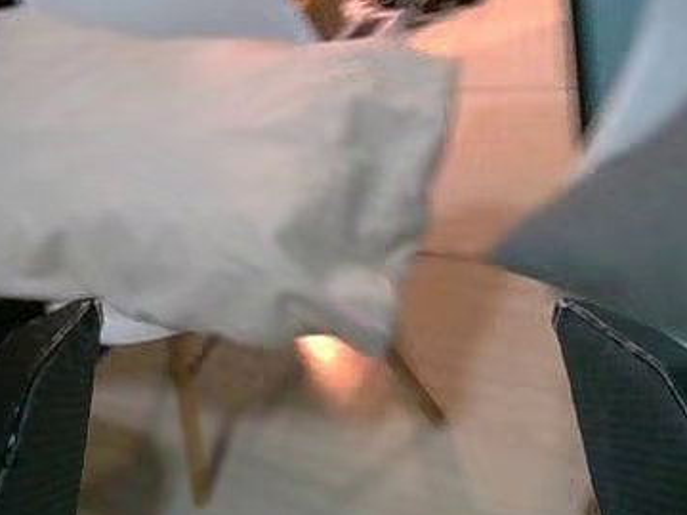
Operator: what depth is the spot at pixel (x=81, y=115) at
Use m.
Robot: About 0.826 m.
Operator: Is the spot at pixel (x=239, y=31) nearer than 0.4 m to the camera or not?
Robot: No.
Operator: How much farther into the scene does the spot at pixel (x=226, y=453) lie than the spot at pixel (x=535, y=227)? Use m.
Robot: About 0.521 m.
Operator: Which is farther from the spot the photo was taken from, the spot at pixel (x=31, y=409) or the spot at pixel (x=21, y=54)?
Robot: The spot at pixel (x=21, y=54).
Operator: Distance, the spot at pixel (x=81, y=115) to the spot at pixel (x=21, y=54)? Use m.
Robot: About 0.145 m.
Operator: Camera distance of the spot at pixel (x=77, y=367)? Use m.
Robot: About 0.096 m.
